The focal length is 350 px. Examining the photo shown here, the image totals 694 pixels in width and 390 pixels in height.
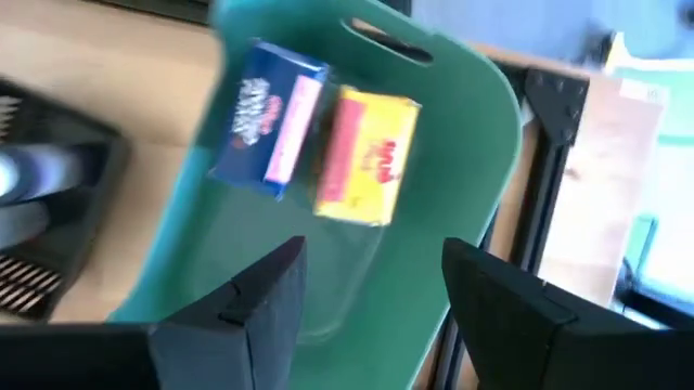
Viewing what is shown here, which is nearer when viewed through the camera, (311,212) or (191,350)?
(191,350)

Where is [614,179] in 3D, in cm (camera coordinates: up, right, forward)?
(1.4, 26.8, 34.8)

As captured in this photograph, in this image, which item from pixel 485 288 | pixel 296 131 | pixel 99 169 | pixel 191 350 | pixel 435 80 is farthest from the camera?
pixel 99 169

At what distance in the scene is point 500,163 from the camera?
0.691 ft

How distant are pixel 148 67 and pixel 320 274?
22.6cm

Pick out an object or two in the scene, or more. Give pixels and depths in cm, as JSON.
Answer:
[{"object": "blue packet", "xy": [266, 119], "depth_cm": 17.6}, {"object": "yellow packet", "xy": [369, 157], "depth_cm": 18.6}]

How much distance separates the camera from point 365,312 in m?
0.311

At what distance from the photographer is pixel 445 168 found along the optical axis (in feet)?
0.881

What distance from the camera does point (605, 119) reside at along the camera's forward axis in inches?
13.27

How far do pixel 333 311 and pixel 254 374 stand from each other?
10.91 inches

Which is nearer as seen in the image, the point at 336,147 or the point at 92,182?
the point at 336,147

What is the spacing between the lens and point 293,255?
0.090 m

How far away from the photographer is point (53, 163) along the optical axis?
0.238 metres

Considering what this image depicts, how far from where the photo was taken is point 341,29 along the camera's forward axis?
0.698 feet

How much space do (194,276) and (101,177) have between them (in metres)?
0.111

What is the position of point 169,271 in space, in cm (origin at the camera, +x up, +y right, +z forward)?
(-6.0, -13.5, 26.9)

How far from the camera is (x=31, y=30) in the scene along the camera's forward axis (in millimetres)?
270

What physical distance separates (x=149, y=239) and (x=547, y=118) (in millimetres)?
361
